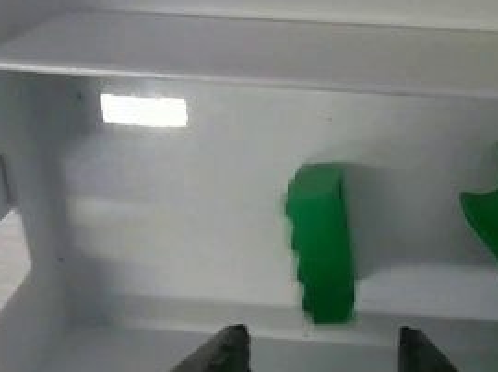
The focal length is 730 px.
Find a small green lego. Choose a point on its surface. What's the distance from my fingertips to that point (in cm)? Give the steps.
Where the fingertips would meet: at (320, 343), depth: about 14.9 cm
Small green lego: at (321, 240), depth: about 15.2 cm
Forward = object depth - fingertip depth = 15.2 - 14.9 = 0.3 cm
Right of the fingertips: about 0.0 cm
Down from the fingertips: about -2.1 cm
Total distance = sqrt(forward^2 + right^2 + down^2) = sqrt(0.3^2 + 0.0^2 + (-2.1)^2) = 2.1 cm
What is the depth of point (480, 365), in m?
0.178
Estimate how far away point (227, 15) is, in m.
0.144
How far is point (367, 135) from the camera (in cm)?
15.4
